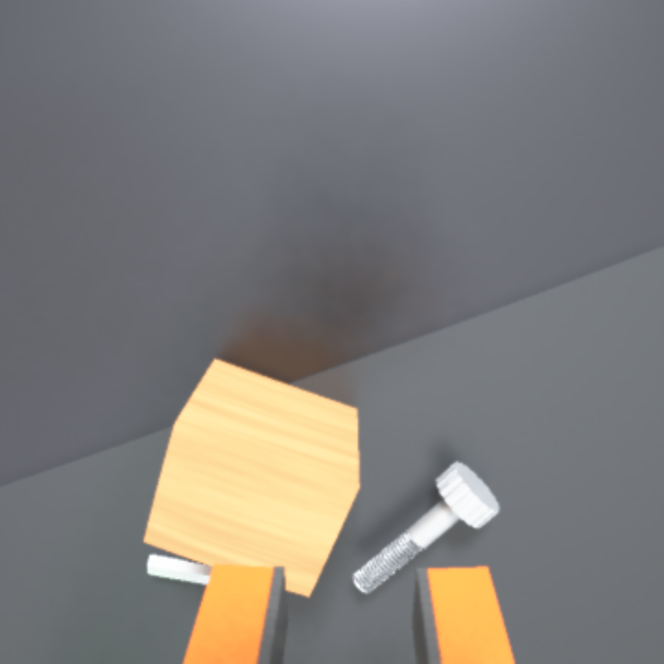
1. From fingertips to the block, what's the distance? Roughly is fine.
about 5 cm
2. Which is closest to the gripper fingers — the driver bit or the bolt?
the bolt
3. left shift needed to align gripper with point x=318, y=58? True or false?
true
4. How much farther forward along the approach axis is point x=439, y=52 than the fingertips? Roughly is fine.
about 10 cm
5. Estimate the left/right move needed to align the gripper with point x=439, y=52. Roughly is fine.
3 cm right
6. How far is point x=318, y=58 beyond where the jaws currently end, along the gripper axis? Roughly is fine.
about 10 cm
7. Measure how far point x=439, y=52 sits above or below the gripper's centerline in the wrist view. Roughly is fine.
12 cm up
